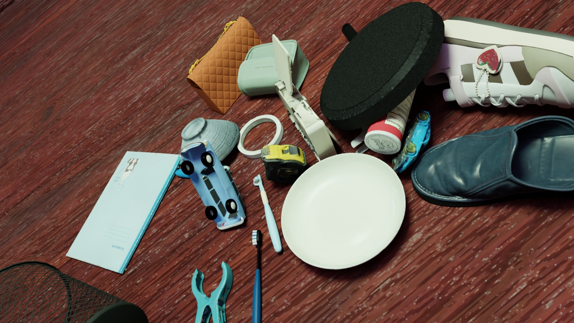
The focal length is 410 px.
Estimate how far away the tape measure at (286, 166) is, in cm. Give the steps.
Endpoints: (262, 161), (306, 161)
Real size ≈ 7.2 cm
Size in the image = 306 - 262 = 44 px
Depth = focal length · real size / size in the image = 410 · 7.2 / 44 = 67.1 cm
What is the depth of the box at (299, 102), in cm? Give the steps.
Endpoints: (271, 36), (336, 153)
Real size ≈ 21.1 cm
Size in the image = √((336 - 271)² + (153 - 36)²) = 134 px
Depth = focal length · real size / size in the image = 410 · 21.1 / 134 = 64.6 cm
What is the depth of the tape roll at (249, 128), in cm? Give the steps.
Endpoints: (239, 150), (279, 120)
Real size ≈ 9.5 cm
Size in the image = √((279 - 239)² + (150 - 120)²) = 50 px
Depth = focal length · real size / size in the image = 410 · 9.5 / 50 = 77.9 cm
